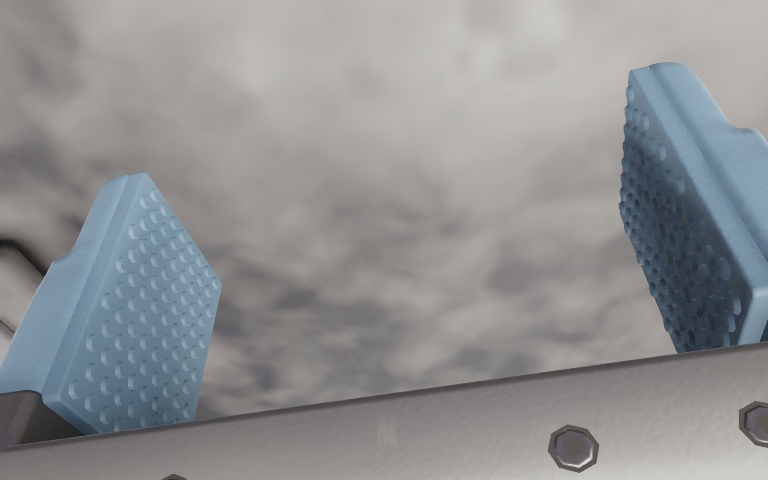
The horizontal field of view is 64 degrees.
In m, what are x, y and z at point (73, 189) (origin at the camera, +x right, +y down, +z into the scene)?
(-0.133, -0.022, 0.261)

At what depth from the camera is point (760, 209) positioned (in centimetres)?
8.1

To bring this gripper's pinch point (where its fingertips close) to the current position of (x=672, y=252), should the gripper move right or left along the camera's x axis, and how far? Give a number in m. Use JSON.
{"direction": "right", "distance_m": 0.047}

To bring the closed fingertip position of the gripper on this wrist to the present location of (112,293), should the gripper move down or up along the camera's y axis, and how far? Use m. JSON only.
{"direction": "down", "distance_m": 0.019}

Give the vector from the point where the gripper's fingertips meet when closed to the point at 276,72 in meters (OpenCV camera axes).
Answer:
(-0.041, -0.051, 0.091)

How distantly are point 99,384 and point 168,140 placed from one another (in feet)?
0.534

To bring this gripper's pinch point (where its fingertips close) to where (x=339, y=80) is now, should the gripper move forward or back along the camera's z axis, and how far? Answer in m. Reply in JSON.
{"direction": "forward", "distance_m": 0.094}

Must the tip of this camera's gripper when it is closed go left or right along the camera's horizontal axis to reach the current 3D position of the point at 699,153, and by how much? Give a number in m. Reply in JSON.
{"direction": "right", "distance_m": 0.046}

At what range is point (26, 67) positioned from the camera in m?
0.219

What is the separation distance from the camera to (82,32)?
210 millimetres

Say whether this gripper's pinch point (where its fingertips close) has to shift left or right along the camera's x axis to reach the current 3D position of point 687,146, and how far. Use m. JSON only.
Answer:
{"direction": "right", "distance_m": 0.045}

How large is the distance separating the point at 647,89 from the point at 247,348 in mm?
288

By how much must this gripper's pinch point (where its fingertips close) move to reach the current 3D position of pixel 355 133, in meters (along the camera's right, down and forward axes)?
(-0.013, -0.032, 0.112)

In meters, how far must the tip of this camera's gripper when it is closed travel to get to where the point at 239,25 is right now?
0.113

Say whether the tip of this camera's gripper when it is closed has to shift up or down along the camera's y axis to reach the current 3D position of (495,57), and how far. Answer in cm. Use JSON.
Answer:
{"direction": "up", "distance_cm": 5.6}

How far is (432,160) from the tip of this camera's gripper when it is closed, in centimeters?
12.6

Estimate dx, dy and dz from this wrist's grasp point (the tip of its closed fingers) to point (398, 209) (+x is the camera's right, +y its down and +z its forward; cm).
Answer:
(0.4, -0.4, 14.2)

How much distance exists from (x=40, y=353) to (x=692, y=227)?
102mm

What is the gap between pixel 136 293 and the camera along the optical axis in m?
0.114

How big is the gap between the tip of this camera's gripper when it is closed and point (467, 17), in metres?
0.105
